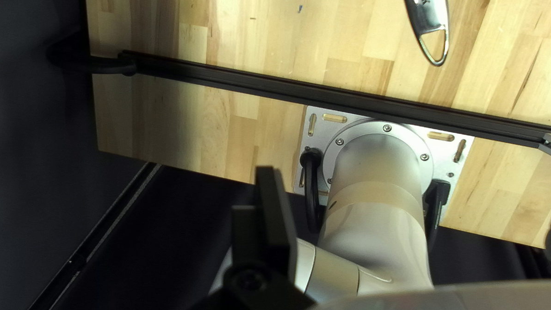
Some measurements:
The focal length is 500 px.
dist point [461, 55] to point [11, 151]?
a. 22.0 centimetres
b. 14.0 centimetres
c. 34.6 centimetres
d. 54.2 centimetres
d
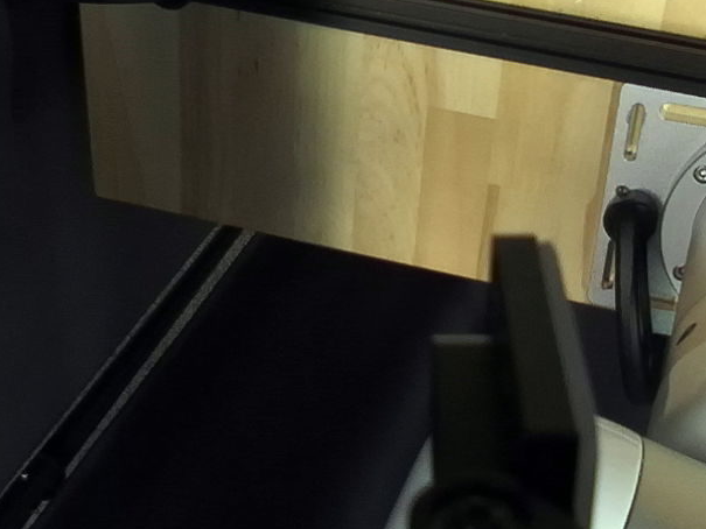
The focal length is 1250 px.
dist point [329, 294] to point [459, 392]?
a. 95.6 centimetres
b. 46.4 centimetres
a
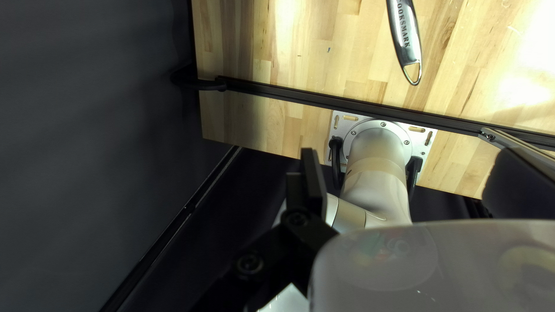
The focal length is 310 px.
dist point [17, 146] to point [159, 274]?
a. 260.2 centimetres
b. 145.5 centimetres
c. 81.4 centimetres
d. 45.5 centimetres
d
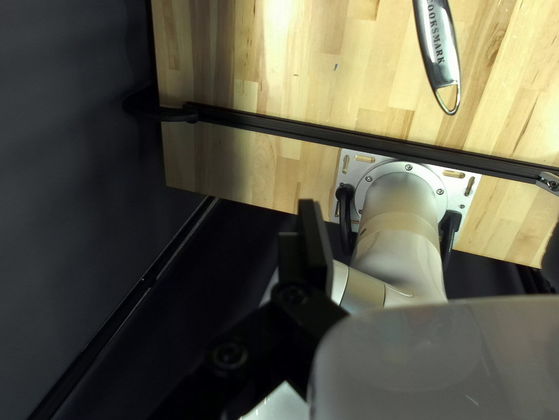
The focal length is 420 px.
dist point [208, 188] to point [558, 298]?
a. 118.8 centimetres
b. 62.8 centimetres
b
